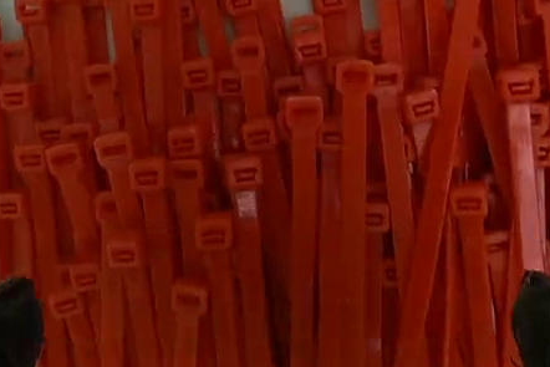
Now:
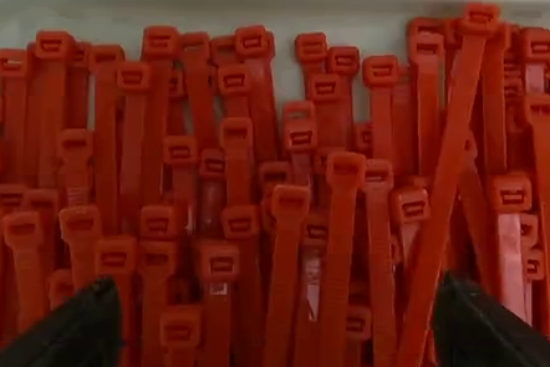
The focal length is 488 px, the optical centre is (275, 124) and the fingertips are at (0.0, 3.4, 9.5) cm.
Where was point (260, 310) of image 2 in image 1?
[285, 212]
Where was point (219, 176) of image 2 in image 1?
[236, 95]
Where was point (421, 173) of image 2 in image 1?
[431, 73]
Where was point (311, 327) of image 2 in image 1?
[334, 224]
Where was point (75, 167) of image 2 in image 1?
[102, 100]
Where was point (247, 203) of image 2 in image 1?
[264, 117]
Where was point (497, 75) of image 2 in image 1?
out of view
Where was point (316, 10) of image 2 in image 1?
out of view
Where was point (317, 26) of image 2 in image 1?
out of view
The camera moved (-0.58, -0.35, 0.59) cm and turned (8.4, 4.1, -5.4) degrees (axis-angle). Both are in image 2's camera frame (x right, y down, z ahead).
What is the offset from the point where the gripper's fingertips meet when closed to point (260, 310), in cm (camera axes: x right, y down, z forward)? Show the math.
Same point in image 1: (285, 212)
Lens distortion: small
Without the rotation = (285, 212) rotated by (-8.4, -4.1, 5.4) degrees = (238, 287)
Disparity in y = 287 - 310 = -23 px
Pixels from centre = 287 - 124 = 163 px
Depth = (focal length × move down - pixels from centre × move ahead) / disparity = (488 × (-0.35) - 163 × 0.59) / (-23) = (-170.8 - 96.17) / (-23) = -266.97 / (-23) = 11.6 cm
Right of the camera = (x - centre x) × depth / focal length = (260 - 275) × 11.6 / 488 = -0.4 cm
Down from the camera = (y - centre y) × depth / focal length = (310 - 124) × 11.6 / 488 = 4.4 cm
Offset = (right, down, depth) - fingertips = (-0.4, 4.4, 11.6) - (0.0, 3.4, 9.5) = (-0.4, 1.0, 2.1) cm
Would closing now pinch that exact spot? no
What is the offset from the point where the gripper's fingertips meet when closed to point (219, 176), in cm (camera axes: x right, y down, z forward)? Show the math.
Same point in image 1: (236, 95)
Lens distortion: small
Without the rotation = (236, 95) rotated by (-8.4, -4.1, 5.4) degrees = (200, 161)
Disparity in x = 200 - 219 = -19 px
Pixels from centre = 200 - 275 = -75 px
Depth = (focal length × move right - pixels from centre × move ahead) / disparity = (488 × (-0.58) - (-75) × 0.59) / (-19) = (-283.04 - (-44.25)) / (-19) = -238.79 / (-19) = 12.6 cm
Right of the camera = (x - centre x) × depth / focal length = (219 - 275) × 12.6 / 488 = -1.4 cm
Down from the camera = (y - centre y) × depth / focal length = (176 - 124) × 12.6 / 488 = 1.3 cm
Offset = (right, down, depth) - fingertips = (-1.4, 1.3, 12.6) - (0.0, 3.4, 9.5) = (-1.4, -2.1, 3.1) cm
Would closing now pinch that exact spot? no
